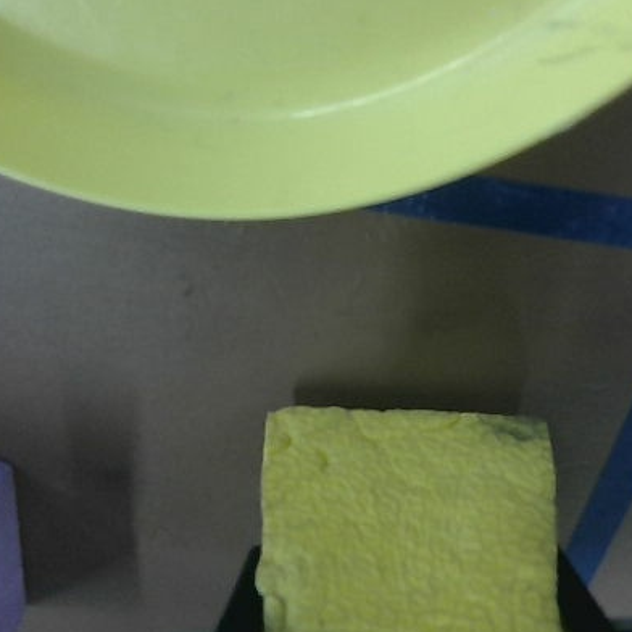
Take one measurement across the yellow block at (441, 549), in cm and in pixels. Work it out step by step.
Real size ≈ 5.2 cm
Opposite edges: (261, 549), (557, 549)
Size in pixels = 557 - 261 = 296 px
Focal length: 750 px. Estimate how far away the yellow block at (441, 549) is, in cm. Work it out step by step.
Distance = focal length * real size / size in pixels = 750 * 5.2 / 296 = 13.2 cm
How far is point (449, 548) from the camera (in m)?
0.131
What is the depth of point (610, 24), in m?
0.110
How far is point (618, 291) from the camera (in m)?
0.149
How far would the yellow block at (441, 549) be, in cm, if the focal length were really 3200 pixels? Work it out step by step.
Distance = focal length * real size / size in pixels = 3200 * 5.2 / 296 = 56.2 cm
